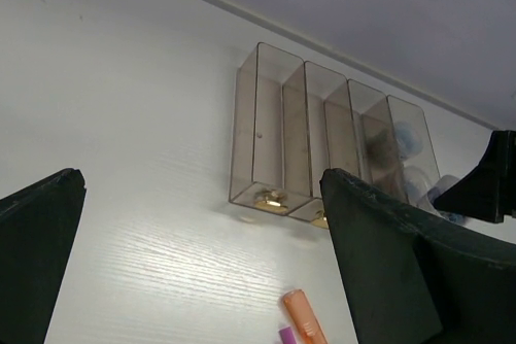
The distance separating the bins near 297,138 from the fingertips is 41.7 centimeters.
